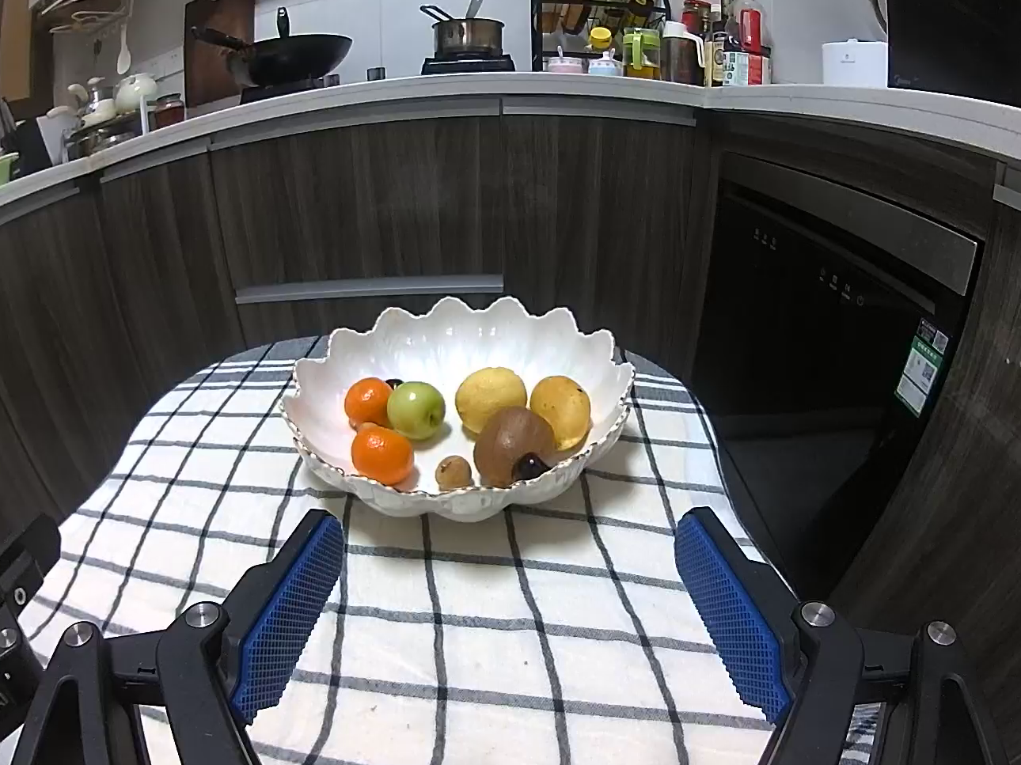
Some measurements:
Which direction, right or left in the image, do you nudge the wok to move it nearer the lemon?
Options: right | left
right
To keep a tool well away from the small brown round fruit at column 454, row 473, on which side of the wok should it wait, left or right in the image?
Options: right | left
left
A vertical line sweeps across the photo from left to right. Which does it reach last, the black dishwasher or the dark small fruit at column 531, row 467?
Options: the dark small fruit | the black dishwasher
the black dishwasher
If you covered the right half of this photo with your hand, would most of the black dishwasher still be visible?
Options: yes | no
no
